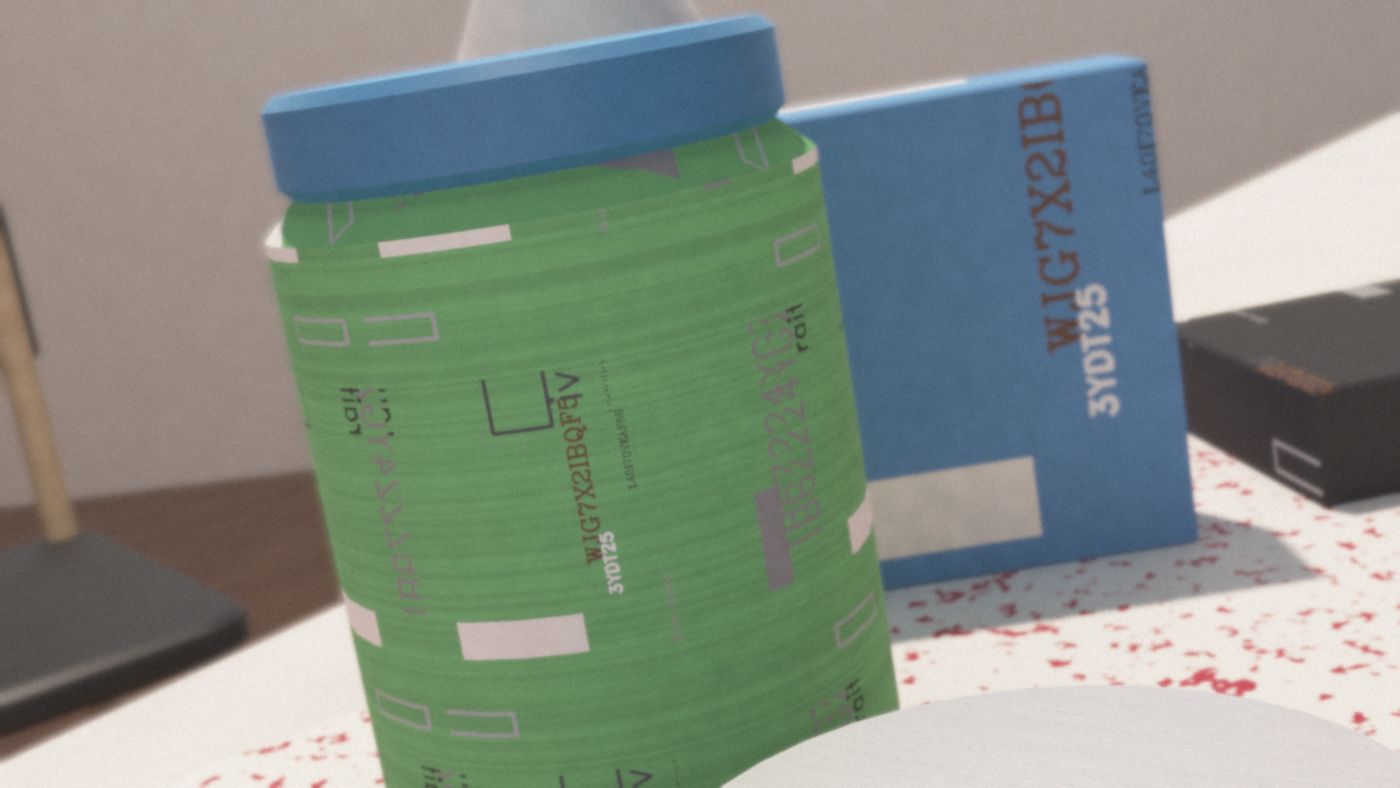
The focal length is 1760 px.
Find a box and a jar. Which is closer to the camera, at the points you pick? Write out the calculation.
Box: at (1008, 318), depth ≈ 33.2 cm
Jar: at (581, 411), depth ≈ 22.7 cm
Comparison: 22.7 < 33.2
Closer: jar
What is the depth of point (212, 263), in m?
3.687
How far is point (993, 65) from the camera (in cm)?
333.8
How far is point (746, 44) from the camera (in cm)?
23.9
